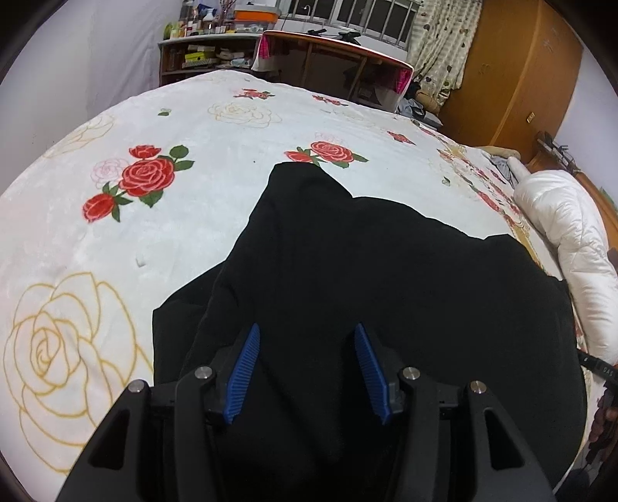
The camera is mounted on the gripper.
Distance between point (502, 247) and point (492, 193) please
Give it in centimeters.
69.0 cm

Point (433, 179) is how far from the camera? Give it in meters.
0.489 m

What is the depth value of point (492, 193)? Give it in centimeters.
62.5 cm

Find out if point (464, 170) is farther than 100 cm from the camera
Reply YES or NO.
NO

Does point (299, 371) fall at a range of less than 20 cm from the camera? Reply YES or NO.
YES

